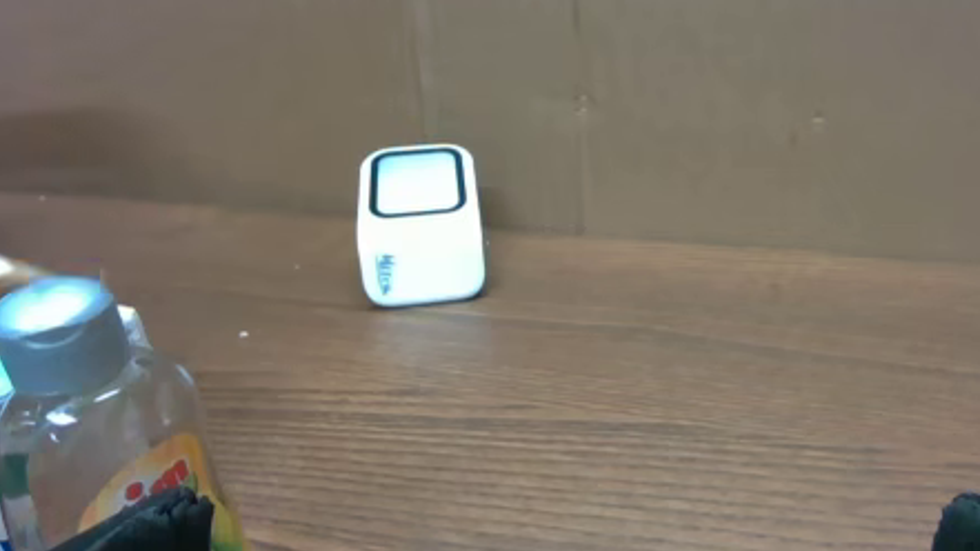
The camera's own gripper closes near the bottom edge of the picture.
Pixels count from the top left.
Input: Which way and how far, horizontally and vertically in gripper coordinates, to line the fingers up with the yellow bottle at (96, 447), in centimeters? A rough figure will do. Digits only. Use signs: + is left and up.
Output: [15, -7]
